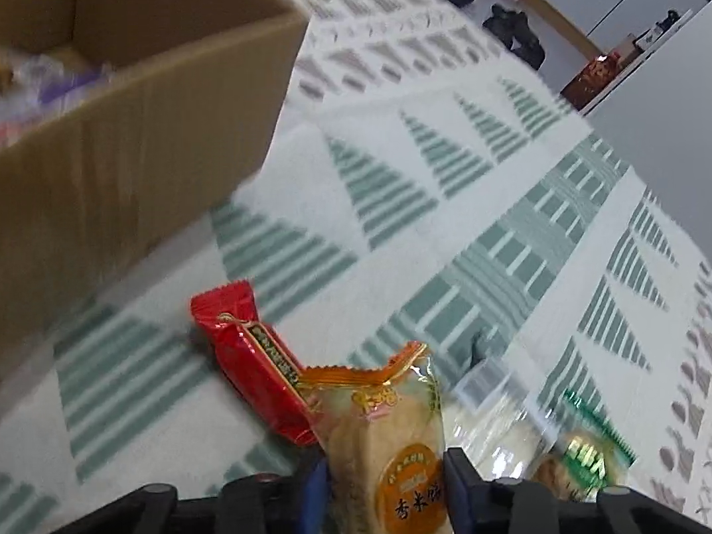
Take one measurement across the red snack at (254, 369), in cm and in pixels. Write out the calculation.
True size: about 2.4 cm
Endpoints: (231, 384), (288, 348)
Size in the image = sqrt((288 - 231)^2 + (384 - 348)^2) = 67 px
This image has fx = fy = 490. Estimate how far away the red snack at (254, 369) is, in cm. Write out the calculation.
Depth = focal length * true size / size in the image = 490 * 2.4 / 67 = 17.6 cm
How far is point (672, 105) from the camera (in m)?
1.13
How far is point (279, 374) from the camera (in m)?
0.16
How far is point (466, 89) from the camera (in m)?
0.38
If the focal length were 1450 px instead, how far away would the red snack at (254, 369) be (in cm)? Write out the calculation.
Depth = focal length * true size / size in the image = 1450 * 2.4 / 67 = 51.9 cm
